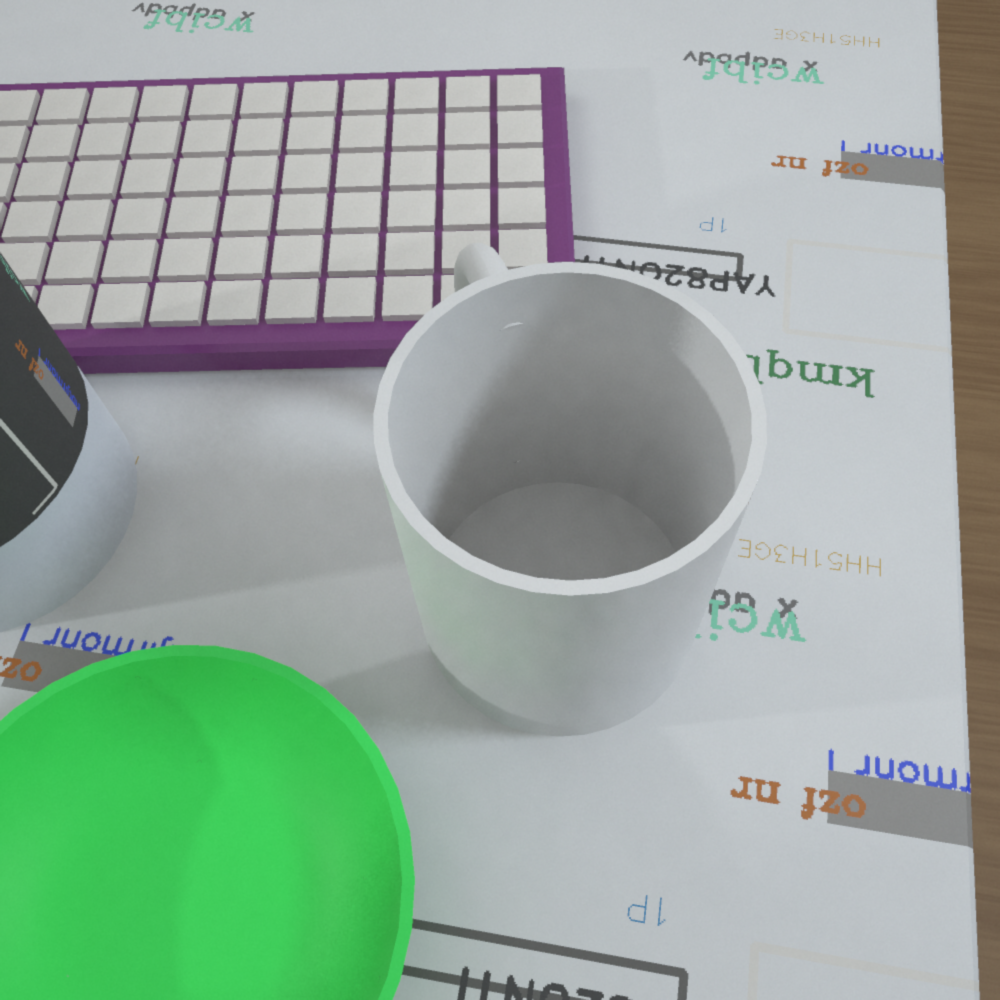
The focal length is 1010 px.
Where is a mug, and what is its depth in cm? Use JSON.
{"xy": [565, 483], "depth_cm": 31.1}
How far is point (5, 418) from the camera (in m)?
0.244
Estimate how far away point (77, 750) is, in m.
0.266
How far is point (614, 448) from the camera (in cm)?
28.6
